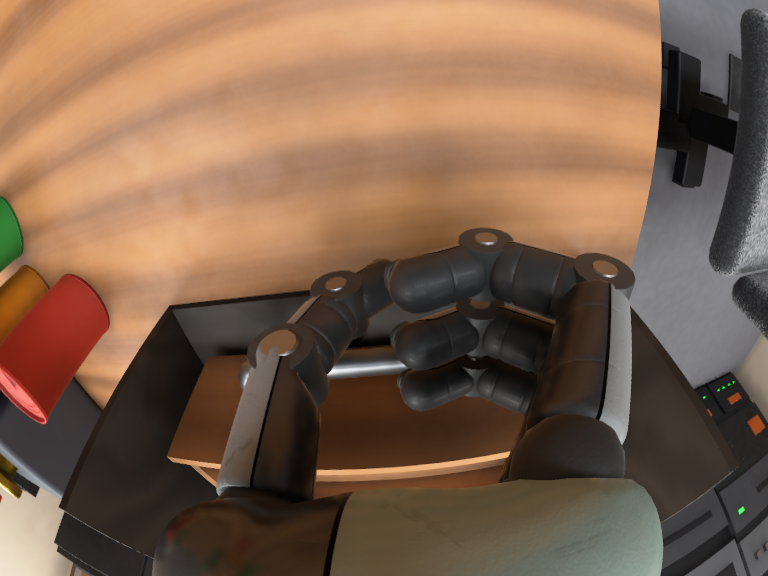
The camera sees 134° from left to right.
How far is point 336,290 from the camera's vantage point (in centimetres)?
11.4

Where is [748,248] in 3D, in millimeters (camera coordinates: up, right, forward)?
(85, 781, 385)

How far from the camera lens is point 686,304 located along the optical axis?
3.912 ft

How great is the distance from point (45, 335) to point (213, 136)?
0.572 ft

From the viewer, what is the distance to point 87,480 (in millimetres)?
88

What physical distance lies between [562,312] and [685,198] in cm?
145.8

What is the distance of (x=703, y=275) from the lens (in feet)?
3.582

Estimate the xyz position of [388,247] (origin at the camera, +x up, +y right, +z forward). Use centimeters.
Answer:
(2.2, 0.2, 17.4)

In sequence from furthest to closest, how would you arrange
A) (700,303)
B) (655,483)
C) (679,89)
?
(700,303) → (679,89) → (655,483)

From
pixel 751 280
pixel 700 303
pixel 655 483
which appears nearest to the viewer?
pixel 655 483

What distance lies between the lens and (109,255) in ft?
0.551

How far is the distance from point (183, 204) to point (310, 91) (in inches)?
3.62

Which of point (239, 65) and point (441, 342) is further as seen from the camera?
point (239, 65)

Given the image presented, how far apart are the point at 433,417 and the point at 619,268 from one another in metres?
0.109

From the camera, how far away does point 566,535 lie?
0.078 feet

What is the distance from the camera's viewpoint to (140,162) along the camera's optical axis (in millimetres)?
137

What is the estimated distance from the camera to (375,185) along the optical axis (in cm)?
15.4

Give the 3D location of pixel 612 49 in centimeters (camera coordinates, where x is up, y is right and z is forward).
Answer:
(12.3, 11.8, 10.8)

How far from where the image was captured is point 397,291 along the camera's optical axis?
0.273 ft

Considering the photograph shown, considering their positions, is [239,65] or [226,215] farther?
[226,215]

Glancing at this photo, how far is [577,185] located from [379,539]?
0.185 m

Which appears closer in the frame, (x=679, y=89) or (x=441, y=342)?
(x=441, y=342)

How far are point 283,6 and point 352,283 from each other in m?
0.127
